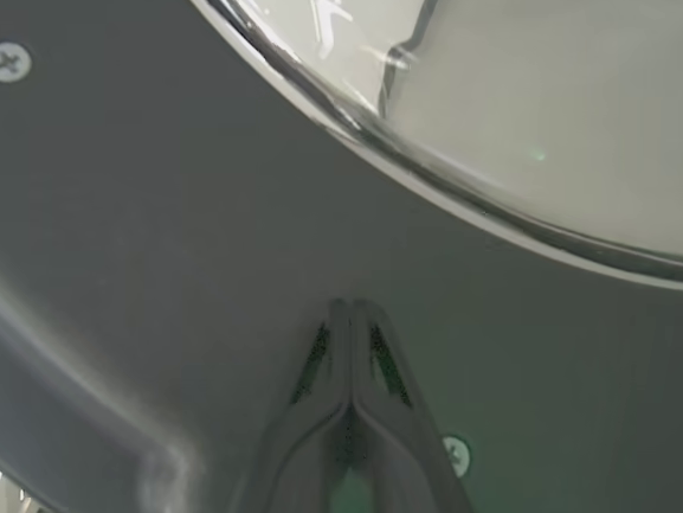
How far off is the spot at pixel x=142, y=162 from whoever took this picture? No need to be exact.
0.09 m.

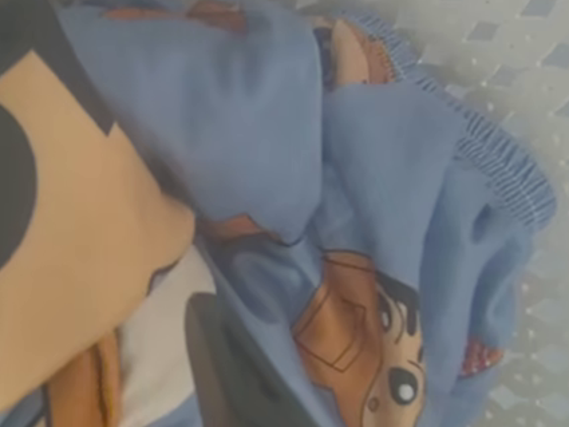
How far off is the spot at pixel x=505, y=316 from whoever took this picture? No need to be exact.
0.19 m.

